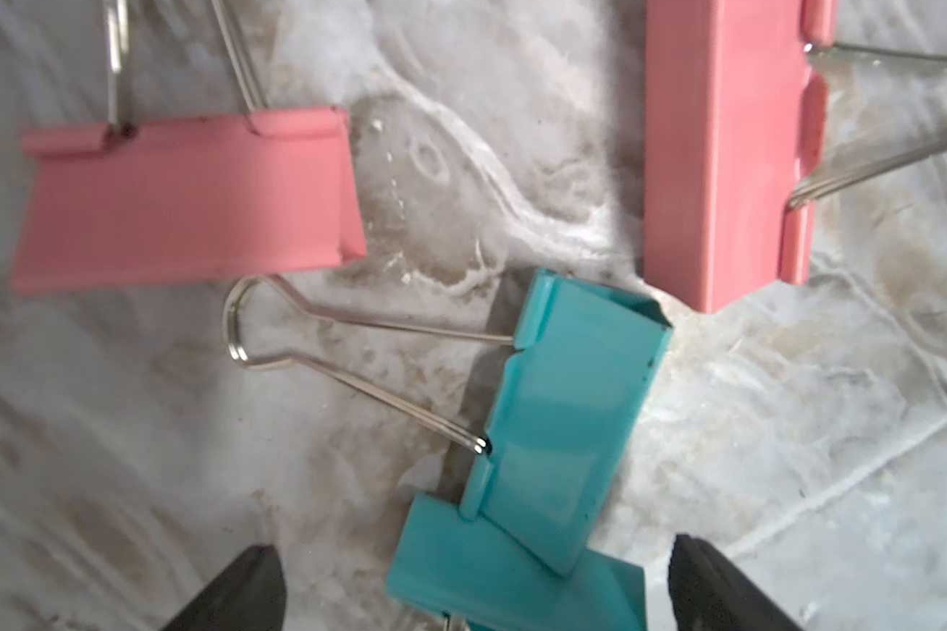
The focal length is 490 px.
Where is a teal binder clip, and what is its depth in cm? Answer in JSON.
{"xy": [589, 341], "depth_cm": 8.7}
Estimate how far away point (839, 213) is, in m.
0.096
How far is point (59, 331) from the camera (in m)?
0.095
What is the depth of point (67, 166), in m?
0.077
